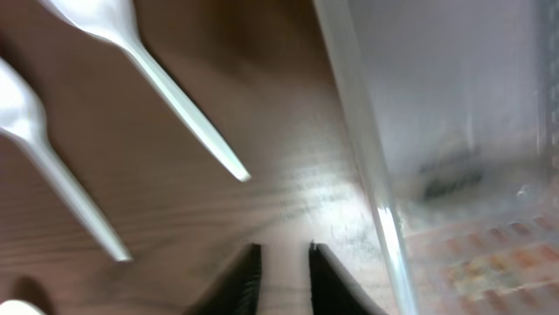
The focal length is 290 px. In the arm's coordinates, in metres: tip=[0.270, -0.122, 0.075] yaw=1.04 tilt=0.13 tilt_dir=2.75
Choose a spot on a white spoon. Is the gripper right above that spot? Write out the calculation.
White spoon: at (22, 114)
Going straight down, the gripper lands at: (283, 164)
Gap right in the image ≈ -0.157 m
Gap up in the image ≈ 0.031 m
Image right, in the arm's axes = (cos(yaw), sin(yaw)) = (cos(1.04), sin(1.04)) = (0.506, 0.862)
Image up, in the arm's axes = (-sin(yaw), cos(yaw)) = (-0.862, 0.506)
Move = gap right * image right + gap up * image up = -0.157 * (0.506, 0.862) + 0.031 * (-0.862, 0.506) = (-0.106, -0.120) m
New position = tip + move = (0.270, -0.122) + (-0.106, -0.120) = (0.164, -0.242) m
Length of the move = sqrt((-0.106)^2 + (-0.120)^2) = 0.160 m
Lined up (within 0.02 m)? 0.160 >= 0.02, so no
